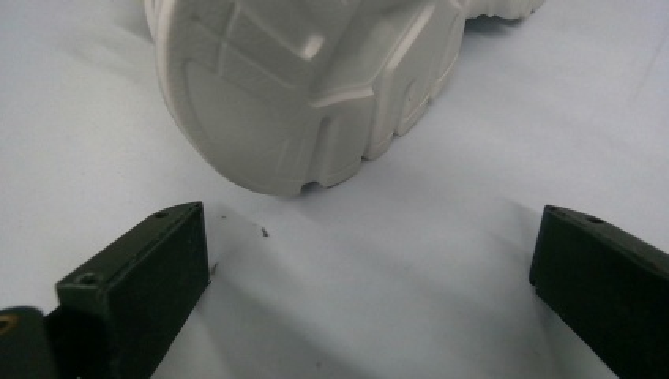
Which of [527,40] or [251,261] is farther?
[527,40]

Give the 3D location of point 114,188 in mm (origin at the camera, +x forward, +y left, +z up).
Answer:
(107, 69, 0)

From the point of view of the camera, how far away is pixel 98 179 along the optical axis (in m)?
0.11

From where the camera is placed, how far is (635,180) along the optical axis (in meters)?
0.11

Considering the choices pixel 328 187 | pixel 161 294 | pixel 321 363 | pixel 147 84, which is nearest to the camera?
pixel 161 294

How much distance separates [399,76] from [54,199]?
0.11m

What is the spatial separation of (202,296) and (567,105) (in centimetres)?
13.6

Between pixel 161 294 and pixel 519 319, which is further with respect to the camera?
pixel 519 319

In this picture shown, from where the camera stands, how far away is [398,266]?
9.6cm

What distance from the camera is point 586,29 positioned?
141 millimetres

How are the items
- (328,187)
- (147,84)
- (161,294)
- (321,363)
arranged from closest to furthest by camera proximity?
(161,294), (321,363), (328,187), (147,84)

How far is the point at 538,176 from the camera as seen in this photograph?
0.357 ft

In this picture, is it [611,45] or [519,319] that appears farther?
[611,45]

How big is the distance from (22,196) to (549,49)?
194 mm

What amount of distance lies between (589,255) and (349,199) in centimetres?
6.0

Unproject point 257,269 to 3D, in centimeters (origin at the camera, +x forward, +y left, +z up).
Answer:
(9.6, 2.1, -2.2)

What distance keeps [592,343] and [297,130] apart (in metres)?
0.07

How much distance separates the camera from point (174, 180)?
108mm

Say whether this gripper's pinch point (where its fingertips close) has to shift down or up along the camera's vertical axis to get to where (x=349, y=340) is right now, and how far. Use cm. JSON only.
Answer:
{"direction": "down", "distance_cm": 3.2}

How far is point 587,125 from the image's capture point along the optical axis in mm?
118

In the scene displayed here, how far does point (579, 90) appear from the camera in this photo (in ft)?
0.41

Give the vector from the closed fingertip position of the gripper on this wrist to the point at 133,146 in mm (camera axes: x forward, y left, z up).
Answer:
(2, 76, 21)

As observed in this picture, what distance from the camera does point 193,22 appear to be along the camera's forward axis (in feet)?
0.17

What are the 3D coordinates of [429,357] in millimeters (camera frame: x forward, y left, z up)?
(85, -24, -42)

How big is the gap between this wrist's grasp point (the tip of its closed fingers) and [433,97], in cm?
4.5

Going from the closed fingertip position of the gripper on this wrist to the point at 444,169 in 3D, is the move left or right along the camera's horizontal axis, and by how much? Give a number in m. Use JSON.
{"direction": "right", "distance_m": 0.027}

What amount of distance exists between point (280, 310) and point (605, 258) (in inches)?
2.85
